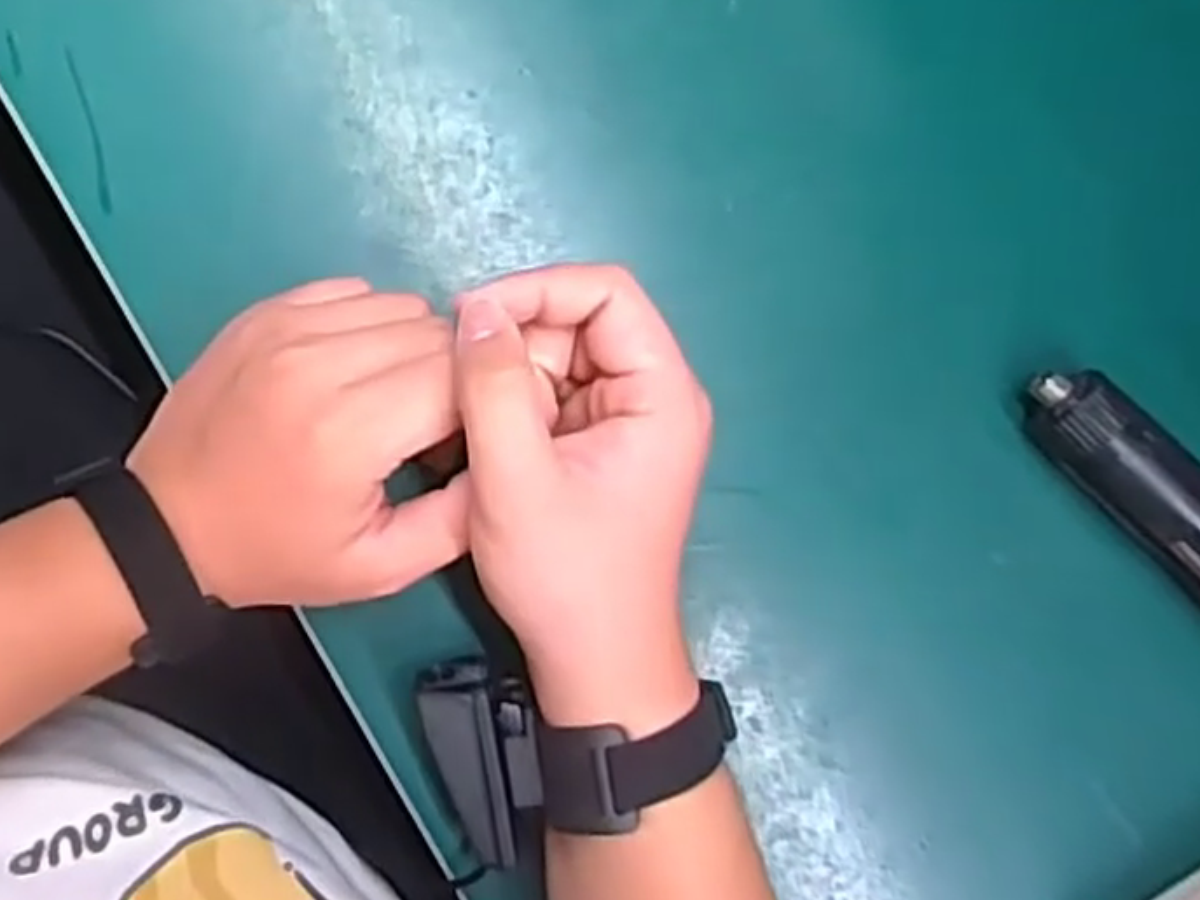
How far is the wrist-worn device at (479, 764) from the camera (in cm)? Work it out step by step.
Edge pixels: (463, 659), (510, 870)
Physical span ≈ 7.5 cm
Span in the image = √((510 - 463)² + (870 - 659)²) = 216 px
Focal length ≈ 1250 px
Distance = focal length × physical span / span in the image = 1250 × 7.5 / 216 = 43.4 cm
